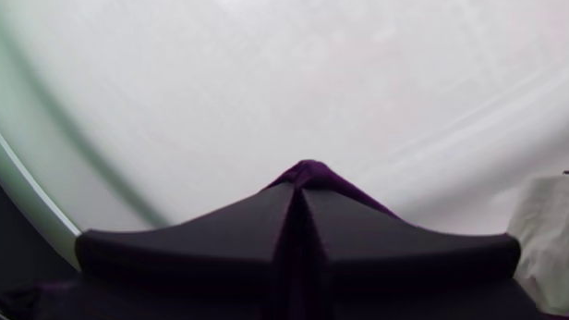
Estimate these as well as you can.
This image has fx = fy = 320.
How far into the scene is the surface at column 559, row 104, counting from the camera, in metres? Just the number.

0.371

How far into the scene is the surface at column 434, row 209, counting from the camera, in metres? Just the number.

0.552

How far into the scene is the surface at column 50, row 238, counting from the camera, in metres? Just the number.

1.235

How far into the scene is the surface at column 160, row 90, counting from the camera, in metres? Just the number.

0.531

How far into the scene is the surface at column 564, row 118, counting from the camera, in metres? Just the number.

0.381

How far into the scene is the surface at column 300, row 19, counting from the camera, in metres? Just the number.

0.400

